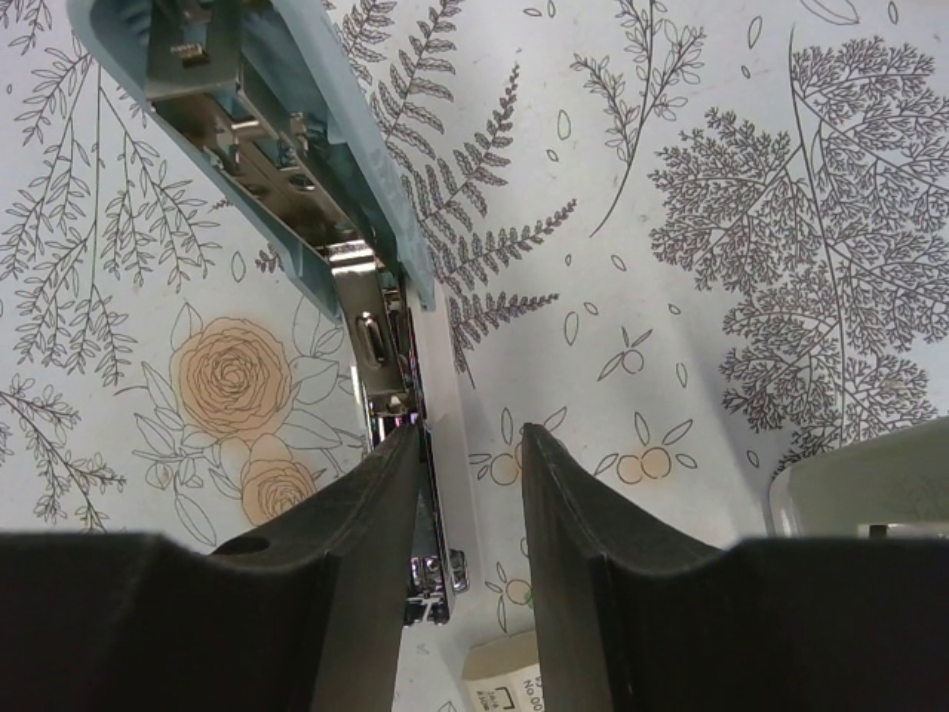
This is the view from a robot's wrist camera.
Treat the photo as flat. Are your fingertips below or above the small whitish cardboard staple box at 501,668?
above

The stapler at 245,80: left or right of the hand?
left

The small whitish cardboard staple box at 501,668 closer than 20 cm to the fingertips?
yes

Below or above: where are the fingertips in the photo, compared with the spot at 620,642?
above

